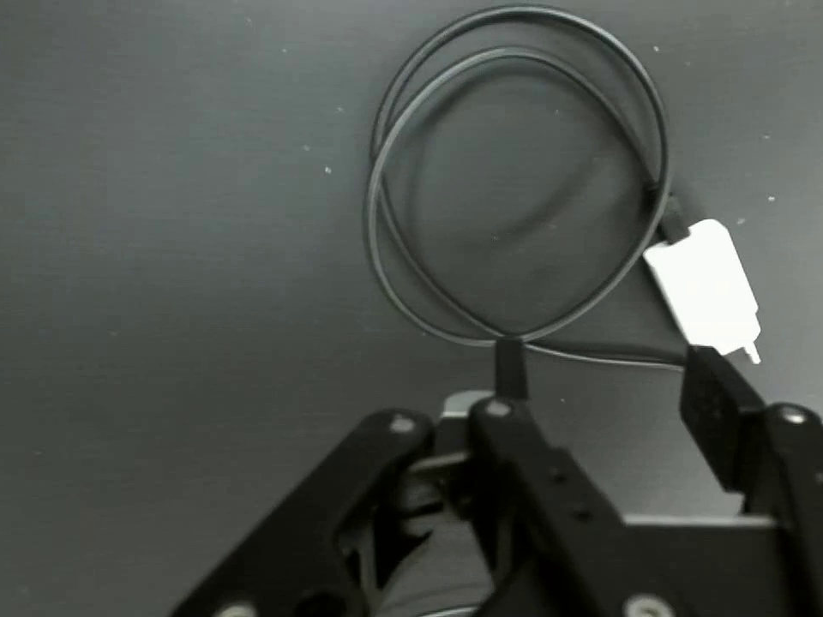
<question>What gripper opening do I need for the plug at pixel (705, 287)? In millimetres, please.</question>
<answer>41 millimetres</answer>
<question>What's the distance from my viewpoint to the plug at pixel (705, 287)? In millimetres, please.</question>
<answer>318 millimetres</answer>
